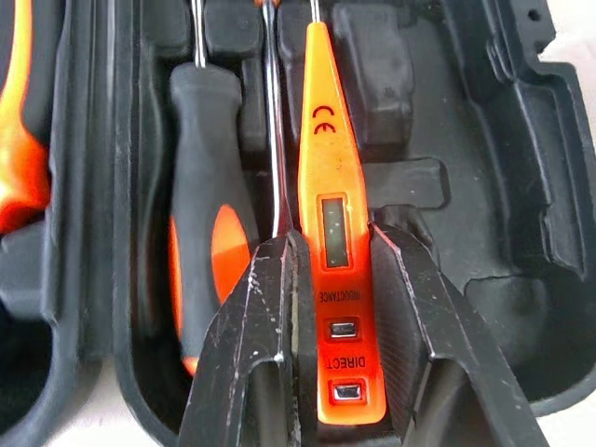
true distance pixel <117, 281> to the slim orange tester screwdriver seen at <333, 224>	0.055 metres.
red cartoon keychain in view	Nope.
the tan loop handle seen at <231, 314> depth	Tan loop handle not found.
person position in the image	No person in this image.
